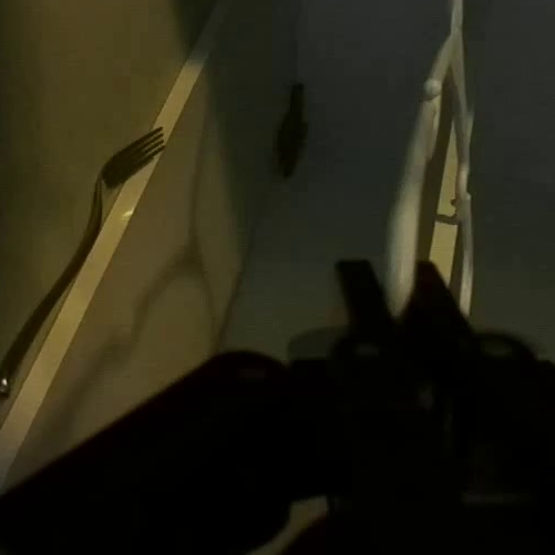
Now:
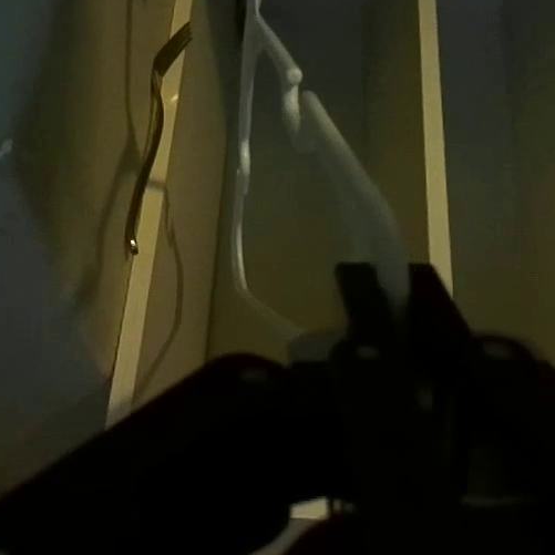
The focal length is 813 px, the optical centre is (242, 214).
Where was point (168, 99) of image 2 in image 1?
[118, 214]
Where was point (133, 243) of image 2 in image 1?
[5, 383]
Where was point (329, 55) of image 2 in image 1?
[373, 204]
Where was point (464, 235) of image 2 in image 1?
hidden
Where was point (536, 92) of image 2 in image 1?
out of view
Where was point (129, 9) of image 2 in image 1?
[54, 91]
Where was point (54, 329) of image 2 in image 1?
out of view
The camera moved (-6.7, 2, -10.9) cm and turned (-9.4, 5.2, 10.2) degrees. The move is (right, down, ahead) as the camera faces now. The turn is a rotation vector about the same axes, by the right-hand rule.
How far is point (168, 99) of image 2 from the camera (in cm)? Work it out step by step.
Match in image 1: (118, 214)
Lens distortion: small
Corrected for the turn = (118, 214) rotated by (9.4, -5.2, -10.2) degrees = (30, 108)
Shift in x = 30 - 168 = -138 px
Pixels from centre = 30 - 242 = -212 px
Depth = (focal length * move right - pixels from centre * move ahead) / shift = (813 * (-6.7) - (-212) * (-10.9)) / (-138) = (-5447.1 - 2310.8) / (-138) = -7757.9 / (-138) = 56.2 cm
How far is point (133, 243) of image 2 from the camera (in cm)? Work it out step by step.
Match in image 1: (5, 383)
Lens distortion: small
Corrected for the turn = (5, 383) rotated by (9.4, -5.2, -10.2) degrees = (-48, 297)
Shift in x = -48 - 133 = -181 px
Pixels from centre = -48 - 242 = -290 px
Depth = (focal length * move right - pixels from centre * move ahead) / shift = (813 * (-6.7) - (-290) * (-10.9)) / (-181) = (-5447.1 - 3161) / (-181) = -8608.1 / (-181) = 47.6 cm
